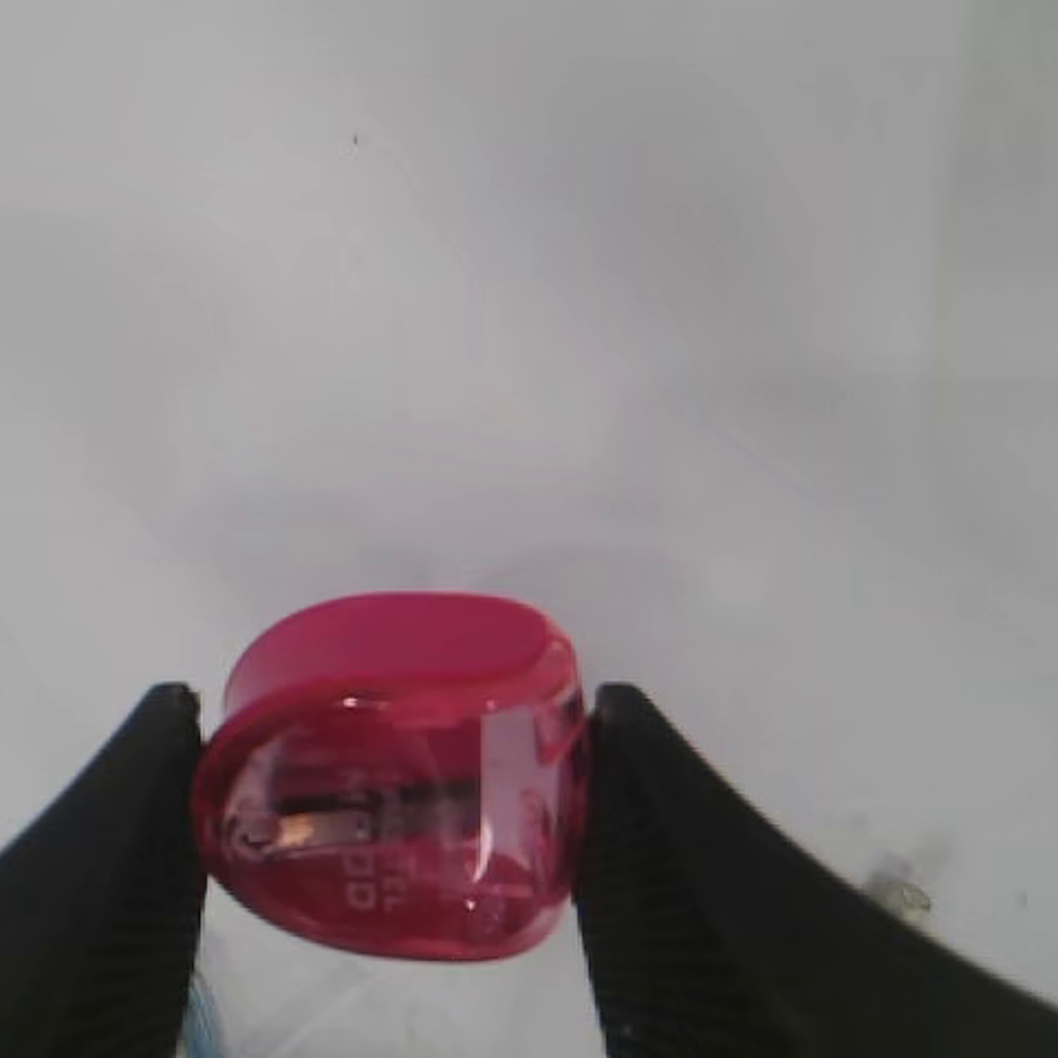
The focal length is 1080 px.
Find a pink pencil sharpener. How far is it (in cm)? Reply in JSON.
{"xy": [397, 805], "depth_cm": 10.5}
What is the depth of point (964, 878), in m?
0.182
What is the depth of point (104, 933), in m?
0.076
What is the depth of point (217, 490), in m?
0.187
